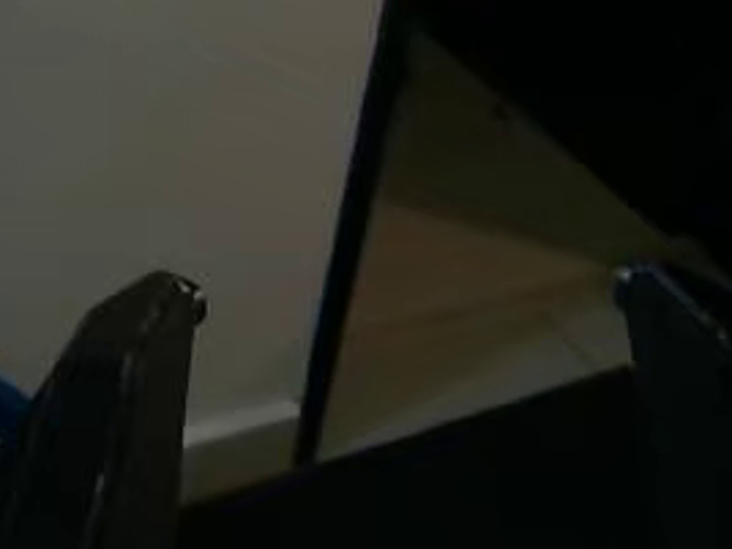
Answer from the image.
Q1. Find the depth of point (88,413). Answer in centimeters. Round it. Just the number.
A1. 8

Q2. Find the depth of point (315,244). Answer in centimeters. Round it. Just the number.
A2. 99

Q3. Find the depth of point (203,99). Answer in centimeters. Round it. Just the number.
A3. 84

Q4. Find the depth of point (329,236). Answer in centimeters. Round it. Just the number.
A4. 100

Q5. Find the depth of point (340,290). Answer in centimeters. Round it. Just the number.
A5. 104

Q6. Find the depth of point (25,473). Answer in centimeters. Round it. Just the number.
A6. 8

